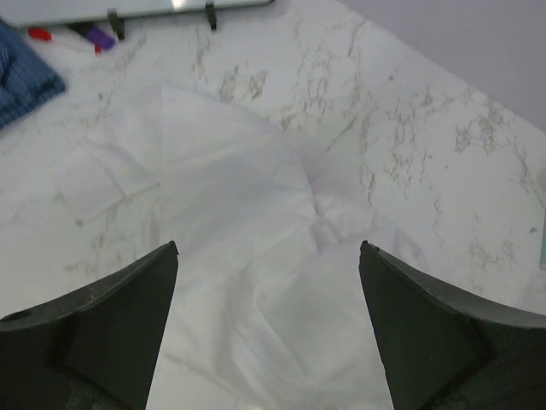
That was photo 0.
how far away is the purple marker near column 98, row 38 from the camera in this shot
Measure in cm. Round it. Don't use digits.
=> Forty-nine centimetres
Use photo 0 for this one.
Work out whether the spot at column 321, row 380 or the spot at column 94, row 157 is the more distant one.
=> The spot at column 94, row 157
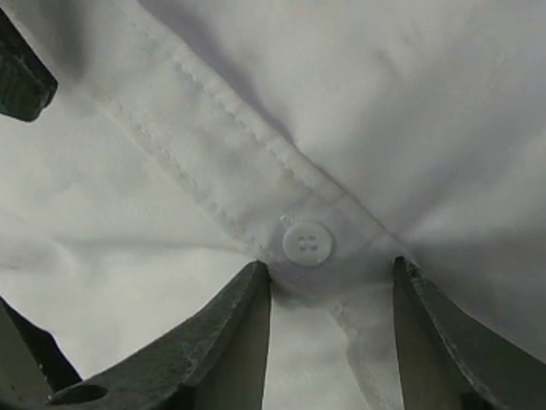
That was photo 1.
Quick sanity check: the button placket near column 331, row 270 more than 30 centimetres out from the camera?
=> No
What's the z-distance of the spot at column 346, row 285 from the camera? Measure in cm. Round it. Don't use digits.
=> Fourteen centimetres
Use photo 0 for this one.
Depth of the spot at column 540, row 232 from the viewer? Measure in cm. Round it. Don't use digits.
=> Forty-six centimetres
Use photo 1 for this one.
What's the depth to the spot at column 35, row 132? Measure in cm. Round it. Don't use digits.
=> Seventeen centimetres
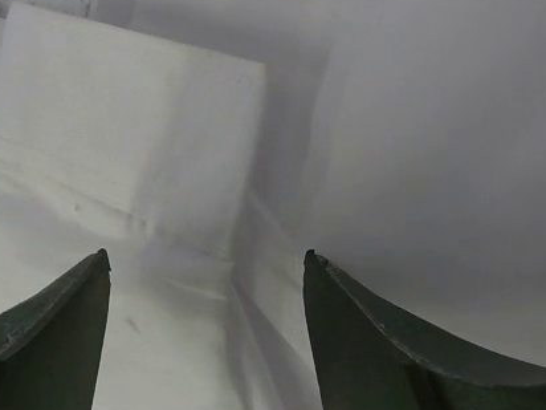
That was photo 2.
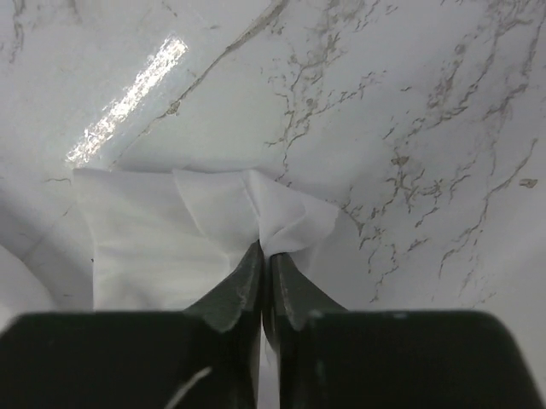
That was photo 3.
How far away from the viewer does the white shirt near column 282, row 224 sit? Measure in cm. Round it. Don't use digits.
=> Fourteen centimetres
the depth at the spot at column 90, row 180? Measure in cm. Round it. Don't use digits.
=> Fourteen centimetres
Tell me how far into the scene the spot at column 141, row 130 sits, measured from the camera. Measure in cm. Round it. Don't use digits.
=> Fourteen centimetres
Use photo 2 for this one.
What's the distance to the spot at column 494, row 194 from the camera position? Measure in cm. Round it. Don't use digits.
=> Fifteen centimetres
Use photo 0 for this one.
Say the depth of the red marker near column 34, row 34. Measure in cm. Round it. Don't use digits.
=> Forty-nine centimetres
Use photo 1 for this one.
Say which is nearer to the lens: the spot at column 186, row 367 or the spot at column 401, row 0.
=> The spot at column 186, row 367
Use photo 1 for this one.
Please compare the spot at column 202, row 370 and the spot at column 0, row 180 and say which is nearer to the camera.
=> The spot at column 202, row 370
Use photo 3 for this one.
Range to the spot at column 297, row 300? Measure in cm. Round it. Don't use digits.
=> Eight centimetres
